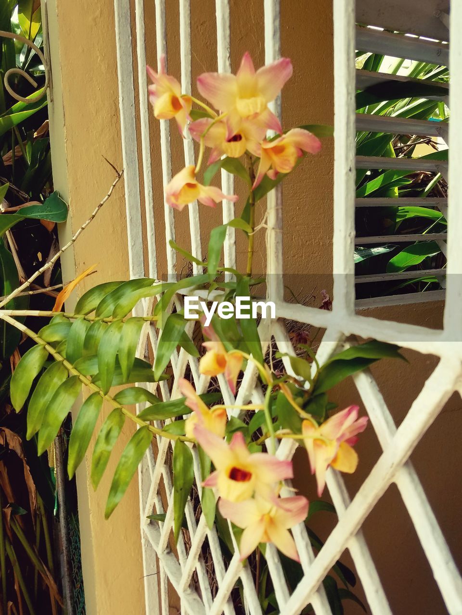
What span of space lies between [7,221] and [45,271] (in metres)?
0.29

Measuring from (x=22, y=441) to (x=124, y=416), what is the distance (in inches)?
26.7

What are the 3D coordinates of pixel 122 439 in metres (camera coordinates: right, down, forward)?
(-0.26, 0.32, 1.16)

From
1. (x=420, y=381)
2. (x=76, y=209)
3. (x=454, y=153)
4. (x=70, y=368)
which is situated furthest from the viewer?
(x=420, y=381)

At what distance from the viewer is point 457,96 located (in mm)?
344

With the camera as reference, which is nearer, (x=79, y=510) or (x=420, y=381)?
(x=79, y=510)

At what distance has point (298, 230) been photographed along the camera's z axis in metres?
1.41

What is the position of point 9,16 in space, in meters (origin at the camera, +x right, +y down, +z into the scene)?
(-0.58, -0.76, 1.25)

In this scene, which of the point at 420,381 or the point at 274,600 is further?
the point at 420,381

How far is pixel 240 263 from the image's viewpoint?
129 centimetres

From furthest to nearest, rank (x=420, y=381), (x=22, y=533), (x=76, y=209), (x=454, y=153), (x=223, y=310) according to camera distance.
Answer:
(x=420, y=381)
(x=22, y=533)
(x=76, y=209)
(x=223, y=310)
(x=454, y=153)

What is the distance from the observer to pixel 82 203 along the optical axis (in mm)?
1109

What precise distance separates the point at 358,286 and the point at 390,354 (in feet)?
4.15

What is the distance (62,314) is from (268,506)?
0.60 meters

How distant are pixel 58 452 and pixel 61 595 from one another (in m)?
0.46

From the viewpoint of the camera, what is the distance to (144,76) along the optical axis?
869 millimetres

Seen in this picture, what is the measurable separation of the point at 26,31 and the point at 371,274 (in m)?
1.31

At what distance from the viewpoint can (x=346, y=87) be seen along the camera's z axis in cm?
45

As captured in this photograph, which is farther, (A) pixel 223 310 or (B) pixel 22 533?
(B) pixel 22 533

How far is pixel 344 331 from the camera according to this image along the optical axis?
472 mm

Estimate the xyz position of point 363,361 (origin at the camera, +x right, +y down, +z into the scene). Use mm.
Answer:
(124, 50, 447)

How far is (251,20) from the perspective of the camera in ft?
4.17

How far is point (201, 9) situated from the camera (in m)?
1.19
